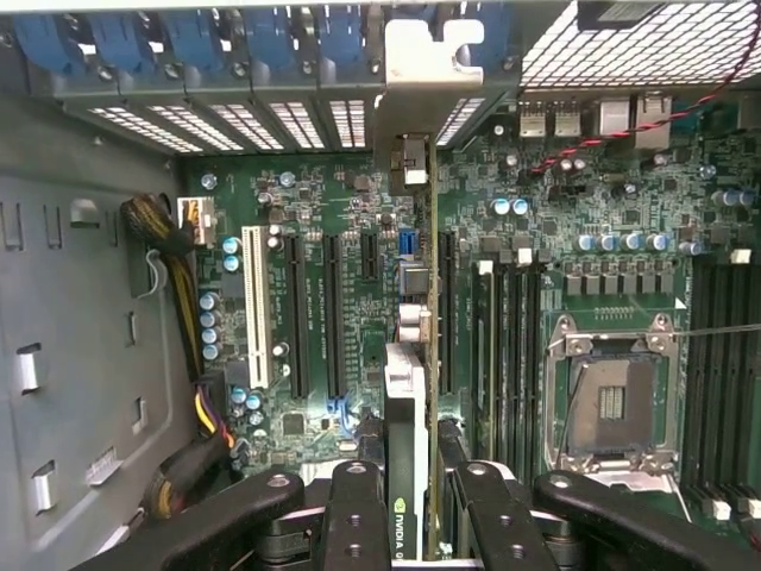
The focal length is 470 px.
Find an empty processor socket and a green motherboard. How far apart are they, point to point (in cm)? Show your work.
Empty processor socket: pixel (620, 405), depth ~ 26.9 cm
Green motherboard: pixel (620, 226), depth ~ 25.7 cm
Difference across the image ~ 10.2 cm
Depth difference = 26.9 - 25.7 = 1.2 cm
Straight-line distance = sqrt(difference across the image**2 + depth difference**2) = sqrt(10.2**2 + 1.2**2) = 10.3 cm
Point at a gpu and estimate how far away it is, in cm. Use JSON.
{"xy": [404, 393], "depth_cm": 13.1}
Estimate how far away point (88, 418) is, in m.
0.168
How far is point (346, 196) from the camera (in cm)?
25.3
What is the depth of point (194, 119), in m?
0.174
